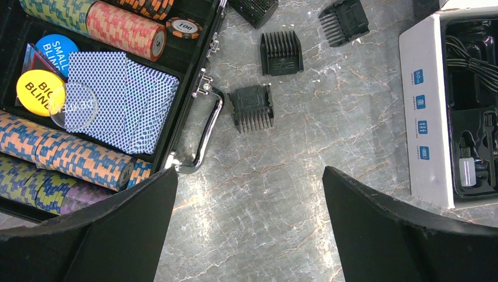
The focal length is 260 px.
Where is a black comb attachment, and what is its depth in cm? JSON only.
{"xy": [281, 43], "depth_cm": 30.1}
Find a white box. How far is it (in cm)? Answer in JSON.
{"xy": [420, 44], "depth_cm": 28.0}
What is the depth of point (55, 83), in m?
0.269
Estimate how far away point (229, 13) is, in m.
0.304
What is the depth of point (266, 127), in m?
0.309
